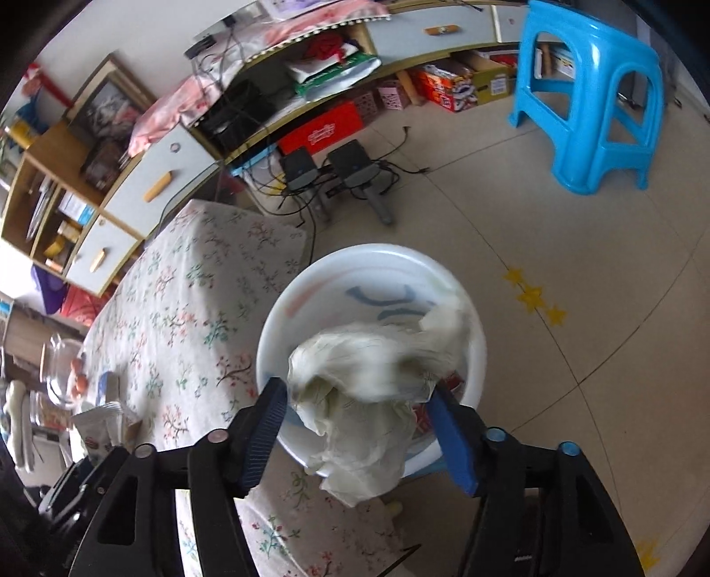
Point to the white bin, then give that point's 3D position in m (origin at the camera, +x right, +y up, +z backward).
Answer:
(284, 320), at (-0.067, -0.007, -0.248)

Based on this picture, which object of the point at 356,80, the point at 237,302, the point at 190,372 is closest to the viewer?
the point at 190,372

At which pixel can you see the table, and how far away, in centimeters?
(187, 284), 28.8 centimeters

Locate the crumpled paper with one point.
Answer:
(368, 400)

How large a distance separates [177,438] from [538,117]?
938 millimetres

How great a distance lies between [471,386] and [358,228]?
1.781ft

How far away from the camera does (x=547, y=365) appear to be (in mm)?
398

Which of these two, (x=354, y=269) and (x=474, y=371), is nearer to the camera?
(x=474, y=371)

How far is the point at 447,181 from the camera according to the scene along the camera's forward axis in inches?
23.61

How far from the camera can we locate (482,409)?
1.369 feet

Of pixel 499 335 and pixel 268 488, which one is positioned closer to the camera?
pixel 268 488

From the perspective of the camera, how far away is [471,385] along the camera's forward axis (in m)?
0.16

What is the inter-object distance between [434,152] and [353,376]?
2.449ft

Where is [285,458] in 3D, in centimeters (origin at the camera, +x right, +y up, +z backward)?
(-5.9, -12.2, -20.0)

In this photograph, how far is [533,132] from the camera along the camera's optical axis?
1.850 feet

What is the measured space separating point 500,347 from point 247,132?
0.82 meters

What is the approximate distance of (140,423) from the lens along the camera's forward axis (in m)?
0.25

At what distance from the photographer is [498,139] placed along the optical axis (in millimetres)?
595

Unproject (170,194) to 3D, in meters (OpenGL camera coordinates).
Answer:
(-0.563, 0.355, -0.628)

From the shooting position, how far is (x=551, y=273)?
445mm
